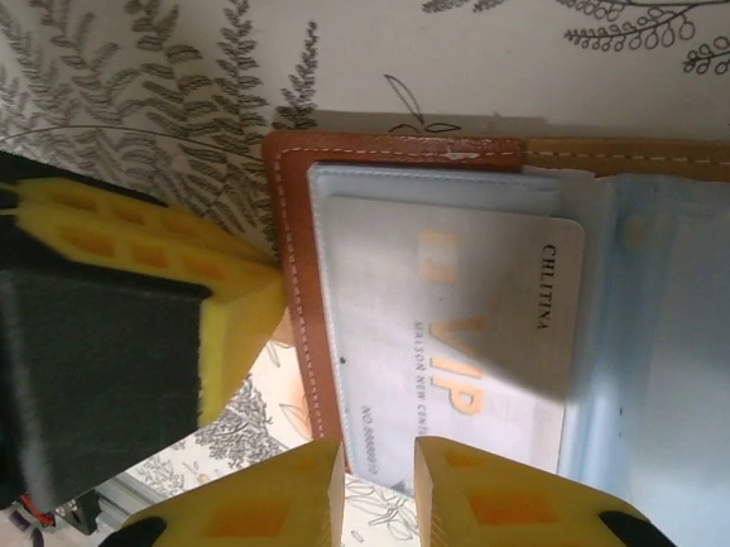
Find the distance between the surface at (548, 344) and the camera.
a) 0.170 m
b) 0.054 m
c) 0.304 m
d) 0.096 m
d)
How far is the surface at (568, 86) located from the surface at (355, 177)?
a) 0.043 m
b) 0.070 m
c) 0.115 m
a)
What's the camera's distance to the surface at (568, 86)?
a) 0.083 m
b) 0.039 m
a)
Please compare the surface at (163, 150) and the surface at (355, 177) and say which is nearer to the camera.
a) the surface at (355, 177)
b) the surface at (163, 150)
a)
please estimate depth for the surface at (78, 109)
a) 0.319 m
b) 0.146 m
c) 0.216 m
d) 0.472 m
b)
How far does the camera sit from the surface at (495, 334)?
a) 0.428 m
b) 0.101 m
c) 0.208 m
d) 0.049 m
b)
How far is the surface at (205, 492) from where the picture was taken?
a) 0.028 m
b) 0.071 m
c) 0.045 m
b)
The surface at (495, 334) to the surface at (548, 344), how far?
0.011 m
